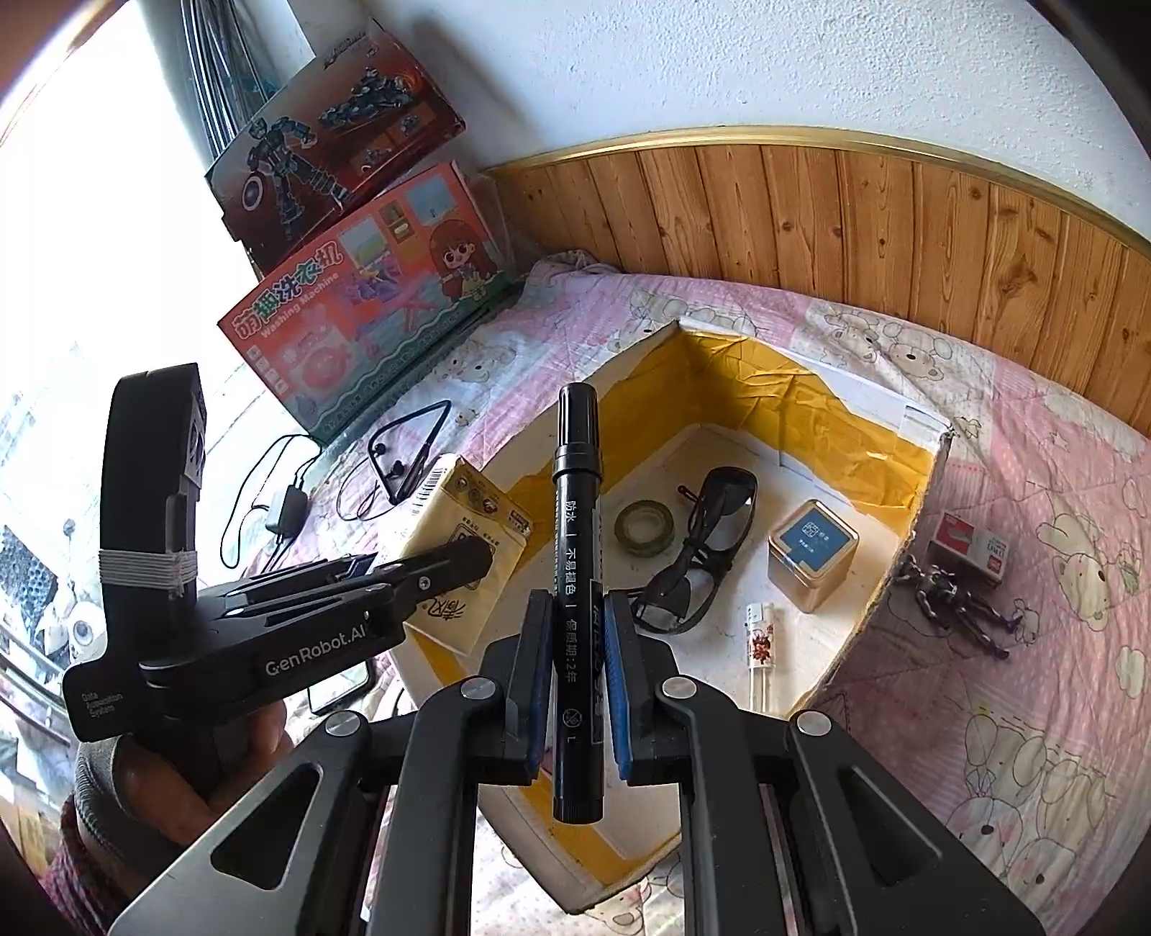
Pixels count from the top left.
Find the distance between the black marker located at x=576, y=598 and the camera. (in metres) 0.115 metres
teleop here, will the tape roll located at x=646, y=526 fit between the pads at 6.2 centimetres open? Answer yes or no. yes
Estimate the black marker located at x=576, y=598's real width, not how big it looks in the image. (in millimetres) 12 millimetres
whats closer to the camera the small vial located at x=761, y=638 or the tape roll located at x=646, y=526 the small vial
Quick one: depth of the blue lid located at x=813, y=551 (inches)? 9.5 inches
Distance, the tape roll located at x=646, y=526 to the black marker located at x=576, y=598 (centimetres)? 23.8 centimetres
